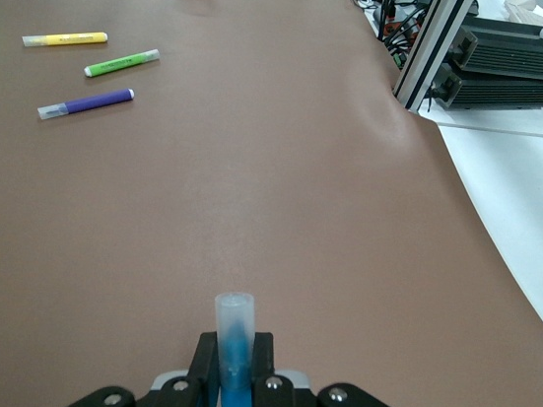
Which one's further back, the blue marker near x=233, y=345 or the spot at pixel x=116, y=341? The spot at pixel x=116, y=341, by depth.
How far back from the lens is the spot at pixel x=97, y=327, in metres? It's roughly 0.328 m from the lens.
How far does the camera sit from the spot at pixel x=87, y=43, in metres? 0.661 m, roughly.
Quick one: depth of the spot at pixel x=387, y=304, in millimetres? About 397 mm from the camera.
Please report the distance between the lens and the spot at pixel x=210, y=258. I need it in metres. 0.399 m, roughly.
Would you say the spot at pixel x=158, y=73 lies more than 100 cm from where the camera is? No.
